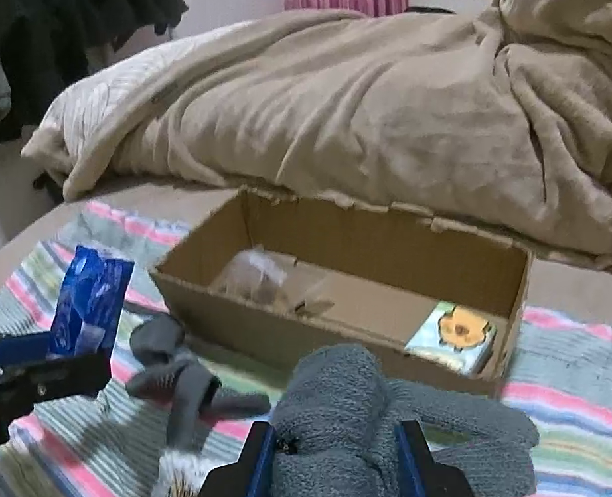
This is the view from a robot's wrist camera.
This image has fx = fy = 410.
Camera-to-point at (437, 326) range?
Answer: 25.2 cm
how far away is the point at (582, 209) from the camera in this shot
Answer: 35.3 cm
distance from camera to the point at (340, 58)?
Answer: 58.3 cm
